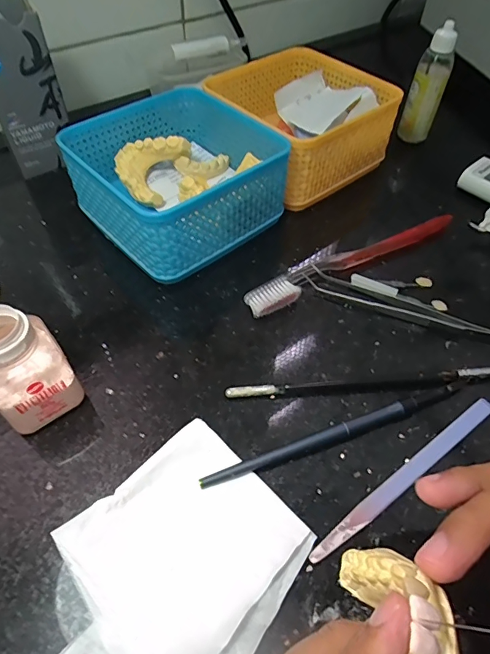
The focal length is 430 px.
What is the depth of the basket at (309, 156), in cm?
38.7
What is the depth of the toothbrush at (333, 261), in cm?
31.9
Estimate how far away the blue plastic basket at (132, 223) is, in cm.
33.5
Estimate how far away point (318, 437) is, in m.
0.236
